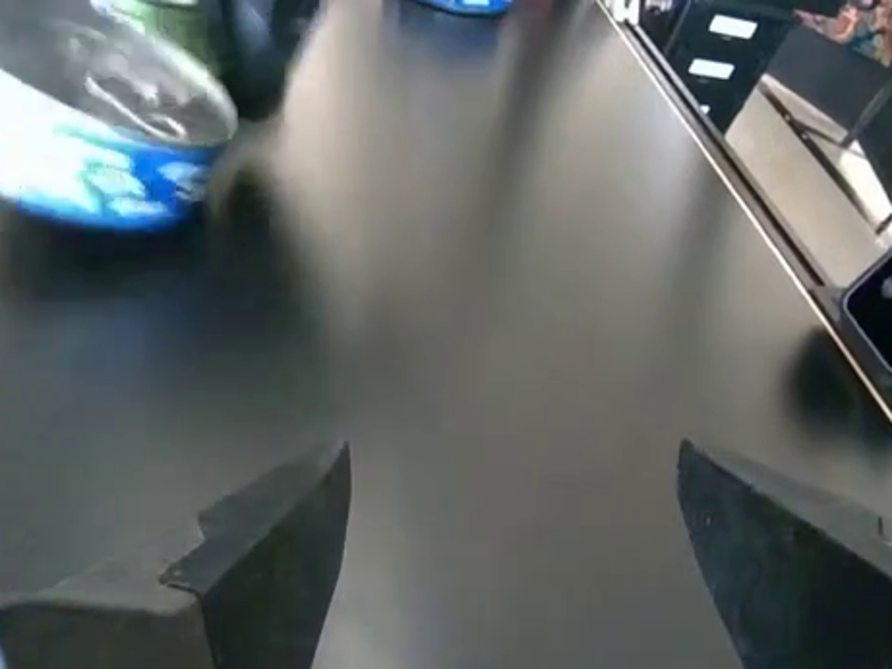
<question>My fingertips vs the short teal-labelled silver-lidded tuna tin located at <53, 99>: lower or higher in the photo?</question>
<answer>Lower.</answer>
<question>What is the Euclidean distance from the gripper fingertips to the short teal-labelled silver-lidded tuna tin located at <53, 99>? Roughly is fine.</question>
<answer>Roughly 6 inches.</answer>
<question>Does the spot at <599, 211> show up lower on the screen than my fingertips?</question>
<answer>No.</answer>
